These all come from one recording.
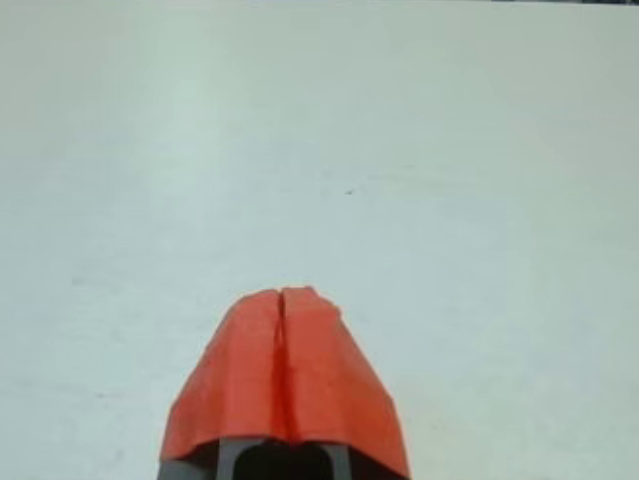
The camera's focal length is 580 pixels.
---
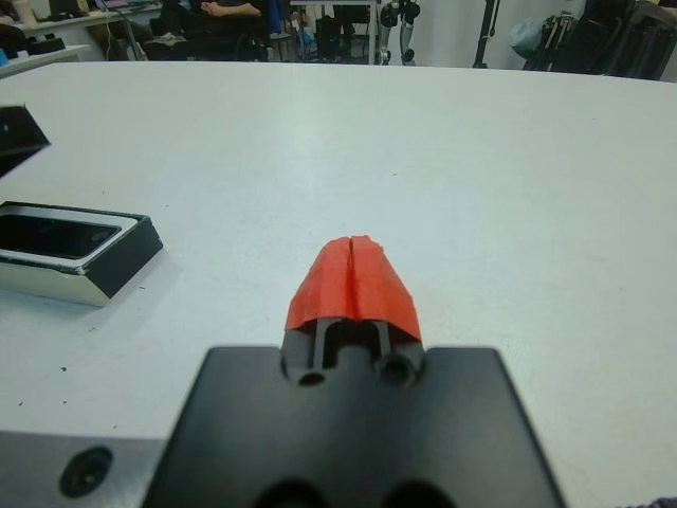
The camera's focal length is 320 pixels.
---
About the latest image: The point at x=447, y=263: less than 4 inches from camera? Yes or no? No
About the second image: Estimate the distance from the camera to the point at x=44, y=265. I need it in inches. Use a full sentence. The image puts the point at x=44, y=265 at a depth of 5.5 inches.
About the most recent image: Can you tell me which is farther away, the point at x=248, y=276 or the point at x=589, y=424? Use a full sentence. From the camera's viewpoint, the farther of the point at x=248, y=276 and the point at x=589, y=424 is the point at x=248, y=276.
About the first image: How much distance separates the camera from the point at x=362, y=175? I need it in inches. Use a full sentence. The camera is separated from the point at x=362, y=175 by 11.5 inches.
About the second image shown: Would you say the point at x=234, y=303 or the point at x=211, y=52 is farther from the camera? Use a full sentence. Between the point at x=234, y=303 and the point at x=211, y=52, the greater distance from the camera belongs to the point at x=211, y=52.
